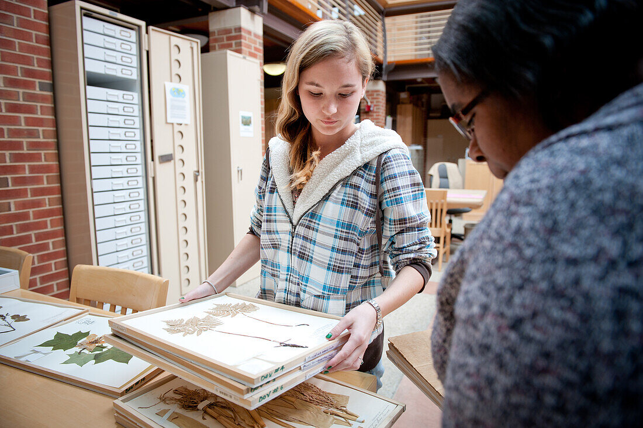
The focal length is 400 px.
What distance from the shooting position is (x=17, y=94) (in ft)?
7.88

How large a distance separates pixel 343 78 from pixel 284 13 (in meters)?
4.75

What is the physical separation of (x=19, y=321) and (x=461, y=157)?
50.7ft

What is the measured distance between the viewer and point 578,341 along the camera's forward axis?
28cm

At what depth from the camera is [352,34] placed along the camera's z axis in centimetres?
113

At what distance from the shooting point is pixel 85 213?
2666mm

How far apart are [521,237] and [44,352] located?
1220mm

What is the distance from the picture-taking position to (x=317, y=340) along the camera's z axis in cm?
81

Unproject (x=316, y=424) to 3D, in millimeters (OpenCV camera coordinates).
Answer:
(-10, 403, 760)

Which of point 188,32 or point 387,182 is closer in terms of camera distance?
point 387,182

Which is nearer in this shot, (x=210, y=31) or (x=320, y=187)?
(x=320, y=187)

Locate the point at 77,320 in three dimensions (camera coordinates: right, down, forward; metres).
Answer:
(-0.78, 0.34, 1.27)

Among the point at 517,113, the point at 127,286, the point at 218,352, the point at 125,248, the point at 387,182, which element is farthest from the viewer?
the point at 125,248

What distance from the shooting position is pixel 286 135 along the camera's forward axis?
131 cm

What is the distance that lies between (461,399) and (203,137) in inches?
156

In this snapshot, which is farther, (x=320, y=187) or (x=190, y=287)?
(x=190, y=287)

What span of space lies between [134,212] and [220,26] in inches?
93.5

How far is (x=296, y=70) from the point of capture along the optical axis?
113 centimetres

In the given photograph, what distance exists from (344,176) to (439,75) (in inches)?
22.9

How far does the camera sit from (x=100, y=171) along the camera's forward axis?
2732 millimetres

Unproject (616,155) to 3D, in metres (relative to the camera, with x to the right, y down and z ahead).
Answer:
(0.22, -0.04, 0.30)

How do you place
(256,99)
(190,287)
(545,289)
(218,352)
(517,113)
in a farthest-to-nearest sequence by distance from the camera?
(256,99)
(190,287)
(218,352)
(517,113)
(545,289)

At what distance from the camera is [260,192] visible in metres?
1.34
